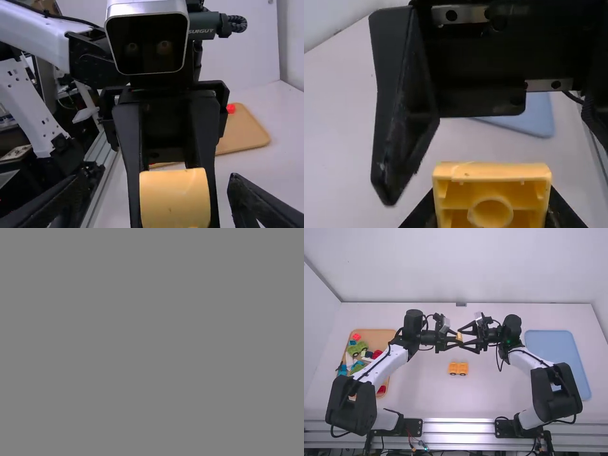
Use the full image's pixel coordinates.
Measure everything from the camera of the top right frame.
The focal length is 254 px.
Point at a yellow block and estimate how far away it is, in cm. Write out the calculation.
Location: (492, 171)
Endpoints: (435, 209), (547, 209)
Apparent span = 547 − 435 = 112 px
True span ≈ 3.2 cm
Depth = focal length × true span ÷ apparent span = 254 × 3.2 ÷ 112 = 7.3 cm
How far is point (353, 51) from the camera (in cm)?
61.3
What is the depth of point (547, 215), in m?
0.071
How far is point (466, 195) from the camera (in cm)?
7.0
